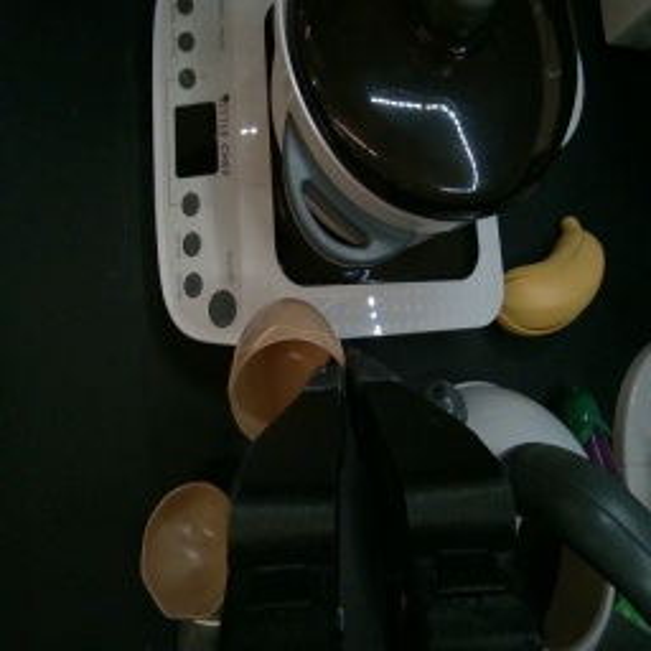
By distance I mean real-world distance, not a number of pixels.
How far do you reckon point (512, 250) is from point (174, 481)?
0.238 meters
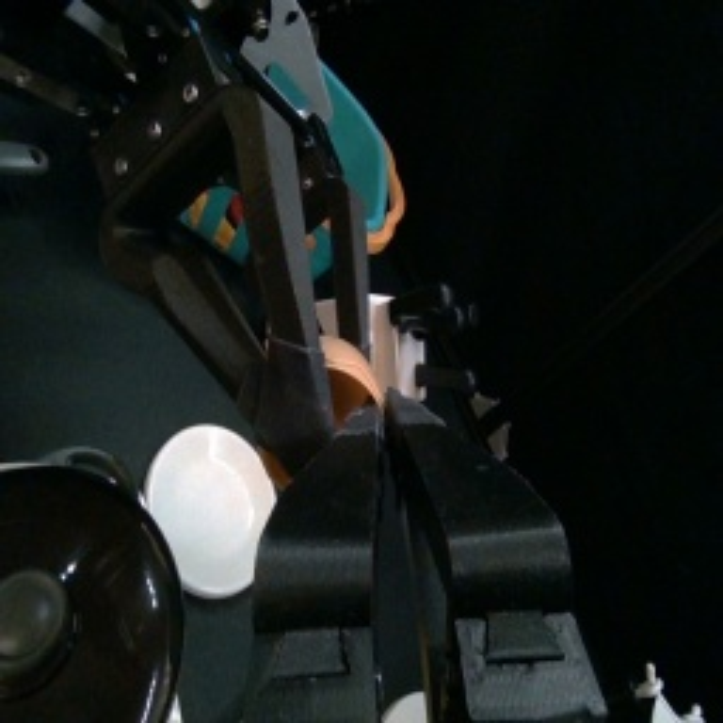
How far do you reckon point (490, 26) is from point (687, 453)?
0.602 meters
